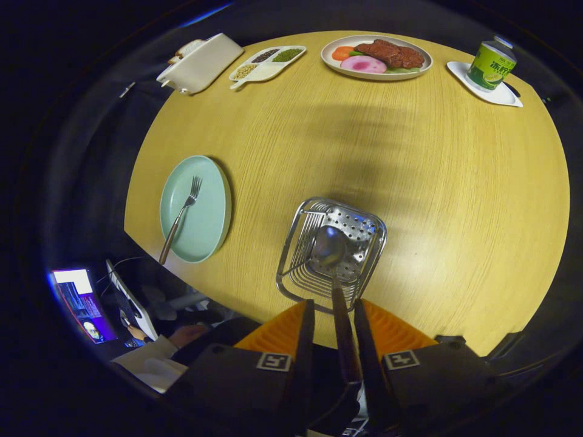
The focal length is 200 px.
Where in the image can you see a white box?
(202, 60)

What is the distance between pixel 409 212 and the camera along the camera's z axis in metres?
0.211

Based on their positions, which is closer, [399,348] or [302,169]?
[399,348]

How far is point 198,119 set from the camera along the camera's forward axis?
381mm

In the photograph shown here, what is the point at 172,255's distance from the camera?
1.290 ft

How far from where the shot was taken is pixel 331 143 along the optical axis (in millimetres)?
255

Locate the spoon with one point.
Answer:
(330, 249)

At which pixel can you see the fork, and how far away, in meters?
(190, 199), 0.350 meters

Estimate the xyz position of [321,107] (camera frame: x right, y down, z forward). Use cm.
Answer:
(3.6, -20.1, 26.5)

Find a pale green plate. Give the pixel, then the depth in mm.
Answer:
[209, 218], 332 mm

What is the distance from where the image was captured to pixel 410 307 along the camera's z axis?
201 millimetres

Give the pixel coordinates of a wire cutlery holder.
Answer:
(305, 243)

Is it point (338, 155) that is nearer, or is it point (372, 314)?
point (372, 314)

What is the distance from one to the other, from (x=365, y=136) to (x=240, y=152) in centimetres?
20.2

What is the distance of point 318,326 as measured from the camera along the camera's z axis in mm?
260

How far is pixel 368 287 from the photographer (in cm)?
22.5

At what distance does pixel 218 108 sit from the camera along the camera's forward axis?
1.171 feet

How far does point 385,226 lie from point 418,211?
0.155 feet

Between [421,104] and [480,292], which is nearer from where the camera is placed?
[480,292]

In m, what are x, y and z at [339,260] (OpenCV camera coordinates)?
(0.057, 0.060, 0.235)

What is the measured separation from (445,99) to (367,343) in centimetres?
37.6

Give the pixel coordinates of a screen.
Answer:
(81, 300)

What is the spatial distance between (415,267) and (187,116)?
61.2 cm
